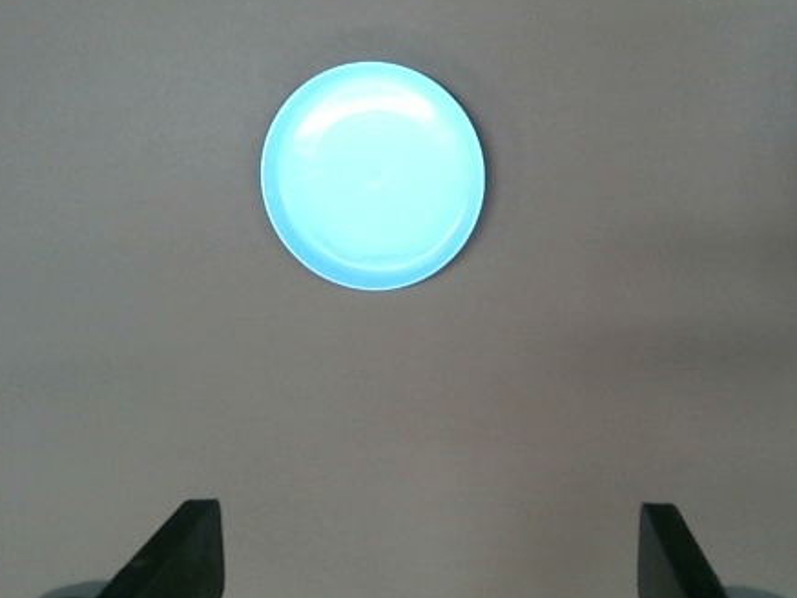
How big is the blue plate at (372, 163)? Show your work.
Real size ≈ 18.5 cm
Edges: (372, 62), (372, 288)
Apparent size = 288 - 62 = 226 px
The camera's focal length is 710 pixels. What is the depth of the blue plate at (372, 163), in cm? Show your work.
Depth = focal length × real size / apparent size = 710 × 18.5 / 226 = 58.1 cm
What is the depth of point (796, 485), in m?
0.617
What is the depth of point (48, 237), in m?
0.624
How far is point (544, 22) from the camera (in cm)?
56.4
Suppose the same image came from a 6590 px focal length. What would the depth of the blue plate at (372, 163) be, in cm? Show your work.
Depth = focal length × real size / apparent size = 6590 × 18.5 / 226 = 539.4 cm
